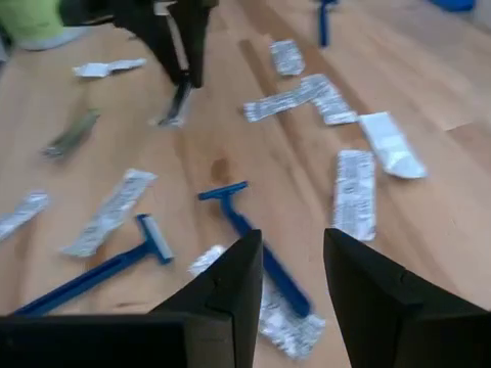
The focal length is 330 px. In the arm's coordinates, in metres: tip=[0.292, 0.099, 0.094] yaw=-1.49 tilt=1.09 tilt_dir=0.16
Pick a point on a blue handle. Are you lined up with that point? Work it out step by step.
Blue handle: pixel (120, 262)
Where the gripper would land if it went straight down: (314, 339)
Error right in the image ≈ -0.131 m
Error up in the image ≈ 0.054 m
Image right, in the arm's axes = (cos(yaw), sin(yaw)) = (cos(-1.49), sin(-1.49)) = (0.081, -0.997)
Image up, in the arm's axes = (-sin(yaw), cos(yaw)) = (0.997, 0.081)
Move = error right × image right + error up × image up = -0.131 × (0.081, -0.997) + 0.054 × (0.997, 0.081) = (0.043, 0.135) m
New position = tip + move = (0.292, 0.099) + (0.043, 0.135) = (0.335, 0.234) m
Distance to move = √(0.043² + 0.135²) = 0.142 m
Lined up (within 0.02 m)? 0.142 ≥ 0.02, so no
